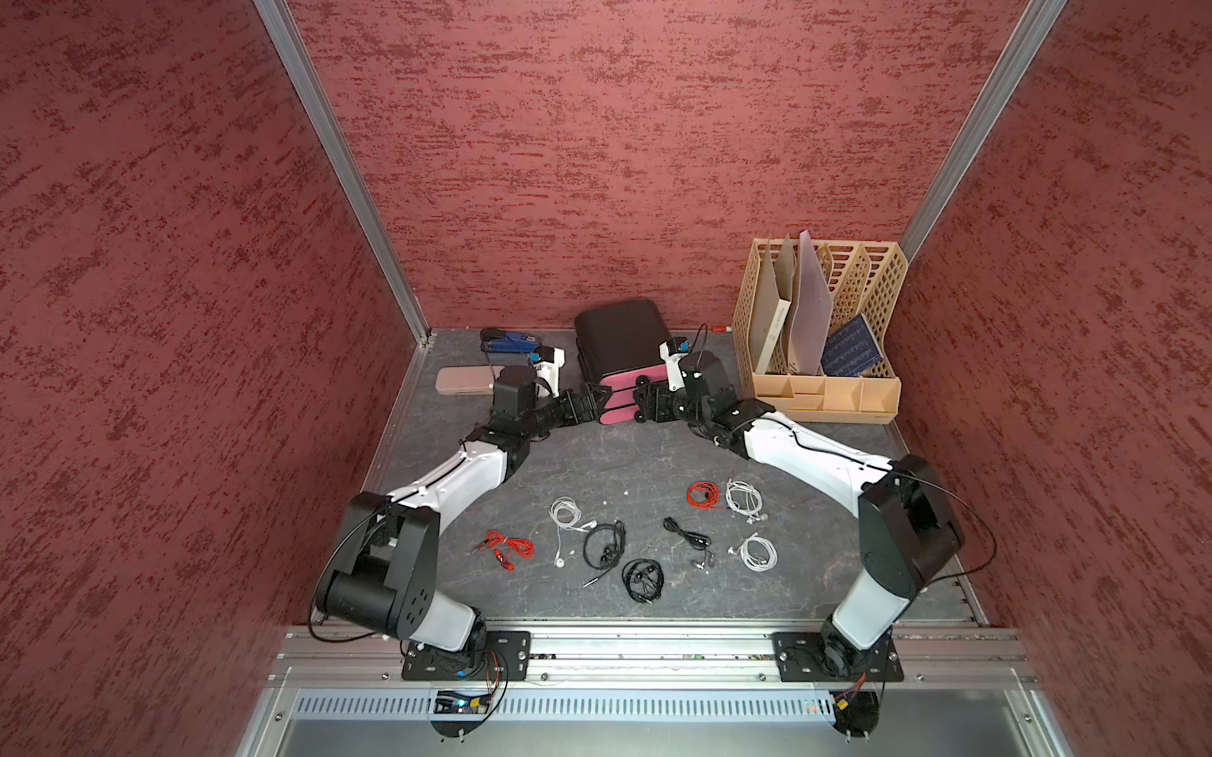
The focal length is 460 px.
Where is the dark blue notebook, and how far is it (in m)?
(851, 349), 1.039 m
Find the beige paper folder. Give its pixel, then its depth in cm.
(778, 265), 105.3 cm
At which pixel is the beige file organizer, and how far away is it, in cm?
(810, 323), 104.0 cm
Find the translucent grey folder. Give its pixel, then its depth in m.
(809, 323), 1.045 m
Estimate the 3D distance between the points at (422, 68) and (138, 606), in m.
0.864
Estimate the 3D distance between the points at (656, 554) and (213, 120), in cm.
96.3
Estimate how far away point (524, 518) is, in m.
0.907
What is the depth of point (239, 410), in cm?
67.0
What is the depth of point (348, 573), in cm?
44.6
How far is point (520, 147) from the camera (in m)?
0.884
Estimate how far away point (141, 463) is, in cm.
53.5
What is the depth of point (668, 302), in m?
1.204
